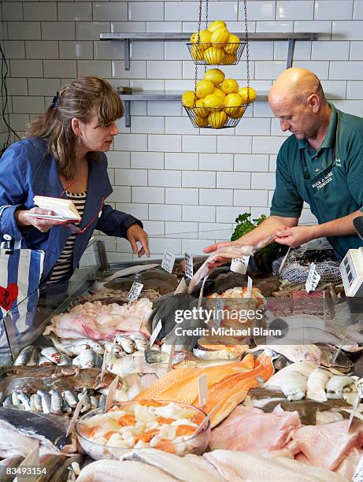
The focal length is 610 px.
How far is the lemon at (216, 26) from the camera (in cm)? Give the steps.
Endpoints: (207, 29), (226, 23)
Physical span ≈ 9.1 cm
Span in pixels = √((226 − 207)² + (29 − 23)²) = 20 px
Depth = focal length × physical span / span in pixels = 610 × 9.1 / 20 = 277.6 cm
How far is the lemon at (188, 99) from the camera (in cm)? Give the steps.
Endpoints: (188, 90), (188, 107)
Physical span ≈ 8.0 cm
Span in pixels = 107 − 90 = 17 px
Depth = focal length × physical span / span in pixels = 610 × 8.0 / 17 = 287.1 cm
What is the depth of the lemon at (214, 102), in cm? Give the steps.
Endpoints: (203, 102), (223, 102)
Physical span ≈ 9.5 cm
Span in pixels = 223 − 203 = 20 px
Depth = focal length × physical span / span in pixels = 610 × 9.5 / 20 = 289.8 cm
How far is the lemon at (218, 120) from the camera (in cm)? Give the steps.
Endpoints: (207, 119), (227, 119)
Physical span ≈ 9.4 cm
Span in pixels = 227 − 207 = 20 px
Depth = focal length × physical span / span in pixels = 610 × 9.4 / 20 = 286.7 cm
